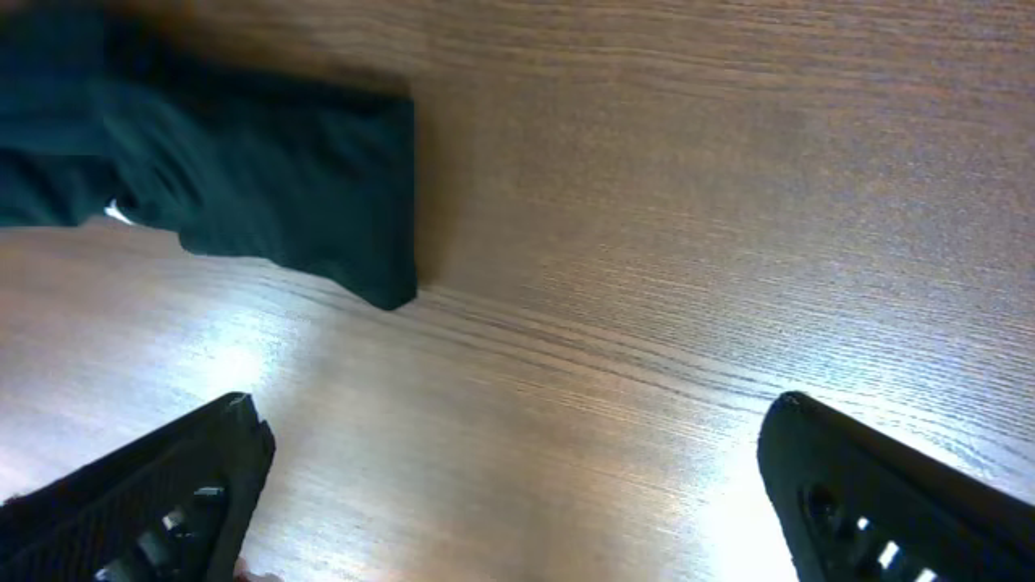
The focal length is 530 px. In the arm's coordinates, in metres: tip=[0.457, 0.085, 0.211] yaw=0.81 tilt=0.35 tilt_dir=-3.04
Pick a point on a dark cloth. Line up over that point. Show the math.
Dark cloth: at (253, 160)
Spot straight below the gripper: (618, 276)
Offset right in the image ≈ -0.206 m
Offset up in the image ≈ 0.064 m
Image right, in the arm's axes = (cos(yaw), sin(yaw)) = (cos(0.81), sin(0.81)) = (0.689, 0.724)
Image up, in the arm's axes = (-sin(yaw), cos(yaw)) = (-0.724, 0.689)
Move = offset right × image right + offset up × image up = -0.206 × (0.689, 0.724) + 0.064 × (-0.724, 0.689) = (-0.188, -0.105) m
Goal = tip + move = (0.457, 0.085) + (-0.188, -0.105) = (0.269, -0.020) m
Distance to move = √((-0.188)² + (-0.105)²) = 0.215 m
Lined up before moving (within 0.02 m)? 0.215 ≥ 0.02, so no
